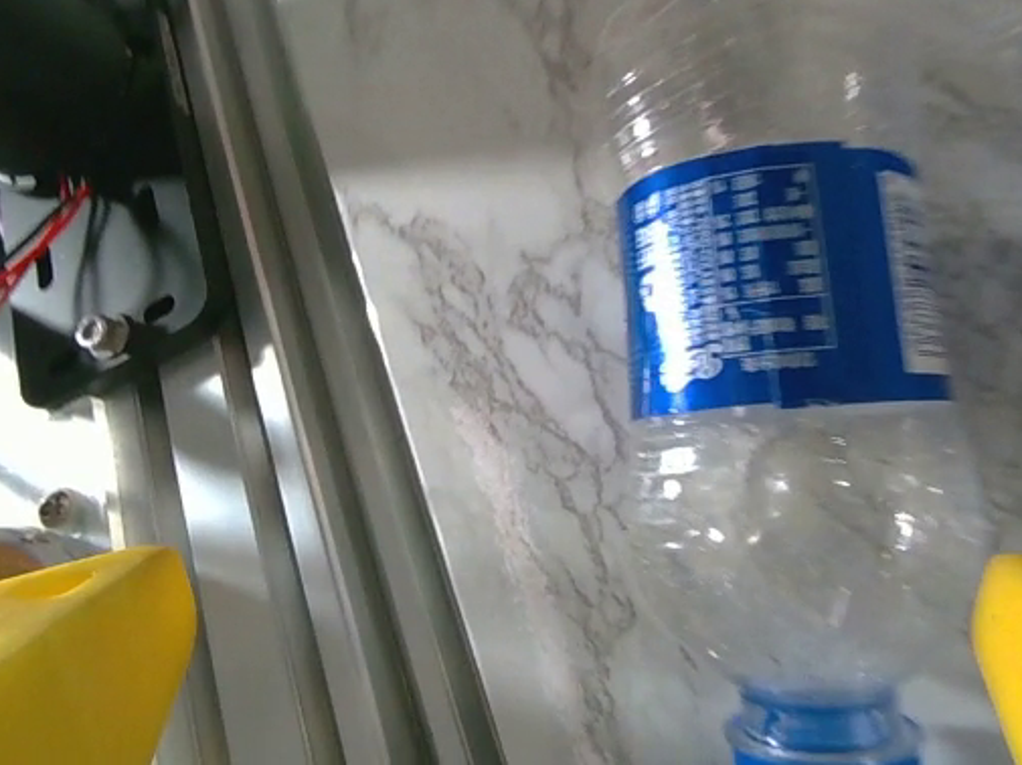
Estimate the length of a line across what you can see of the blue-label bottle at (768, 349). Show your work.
Actual size ≈ 5.1 cm
Edge pixels: (628, 357), (941, 341)
Apparent size = √((941 - 628)² + (357 - 341)²) = 313 px
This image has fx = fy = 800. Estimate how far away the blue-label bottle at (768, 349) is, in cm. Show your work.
Distance from the camera = focal length × actual size / apparent size = 800 × 5.1 / 313 = 13.0 cm
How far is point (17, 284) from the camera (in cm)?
24.5
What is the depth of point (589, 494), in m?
0.180
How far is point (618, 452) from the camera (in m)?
0.181
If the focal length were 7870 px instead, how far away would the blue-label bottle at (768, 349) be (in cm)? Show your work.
Distance from the camera = focal length × actual size / apparent size = 7870 × 5.1 / 313 = 128.2 cm
